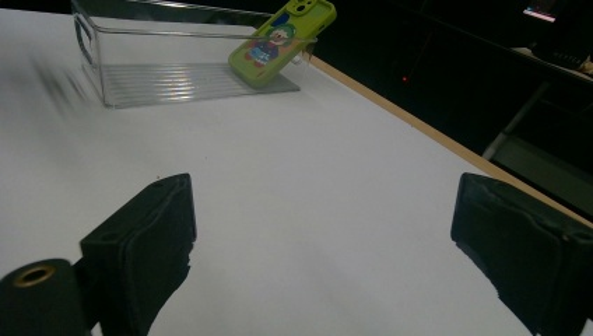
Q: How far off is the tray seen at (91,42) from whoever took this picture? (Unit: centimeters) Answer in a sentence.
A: The range from the camera to the tray seen at (91,42) is 25.7 cm.
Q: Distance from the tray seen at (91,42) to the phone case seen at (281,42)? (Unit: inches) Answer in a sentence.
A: A straight line from the phone case seen at (281,42) to the tray seen at (91,42) would be 7.7 in long.
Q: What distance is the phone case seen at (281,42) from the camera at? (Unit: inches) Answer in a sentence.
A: Relative to the camera, the phone case seen at (281,42) sits at a depth of 14.4 in.
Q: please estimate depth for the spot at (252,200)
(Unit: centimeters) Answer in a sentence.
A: The spot at (252,200) has a depth from the camera of 24.1 cm.
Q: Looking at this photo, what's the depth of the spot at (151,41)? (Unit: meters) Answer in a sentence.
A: The spot at (151,41) sits 0.270 m from the camera.
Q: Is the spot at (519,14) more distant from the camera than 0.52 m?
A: yes
